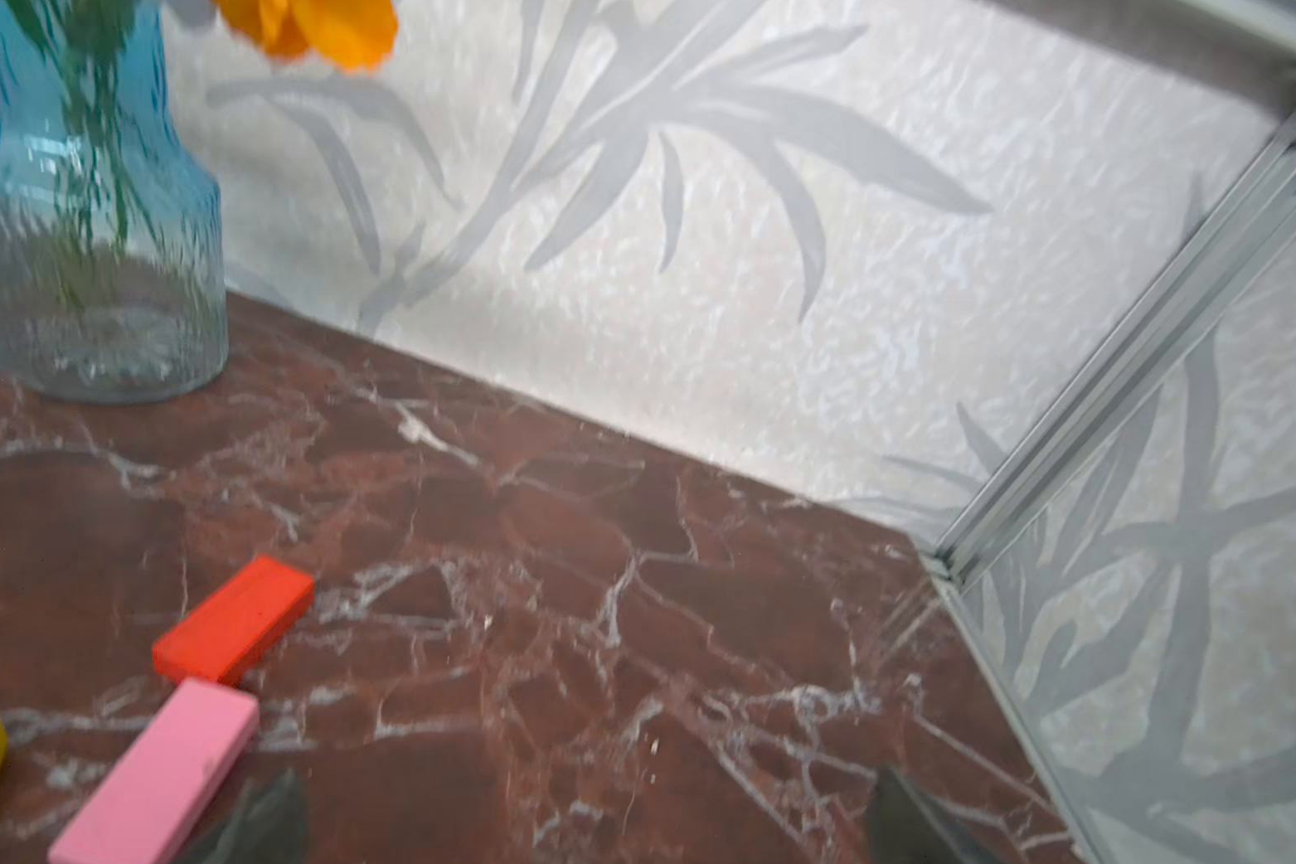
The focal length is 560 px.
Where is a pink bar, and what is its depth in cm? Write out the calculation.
Location: (118, 841)
Edge pixels: (121, 759), (197, 819)
Apparent size = √((197 - 121)² + (819 - 759)²) = 97 px
Real size ≈ 3.3 cm
Distance = focal length × real size / apparent size = 560 × 3.3 / 97 = 19.1 cm
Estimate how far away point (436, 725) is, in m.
0.25
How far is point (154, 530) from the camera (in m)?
0.28
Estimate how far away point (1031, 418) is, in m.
0.50
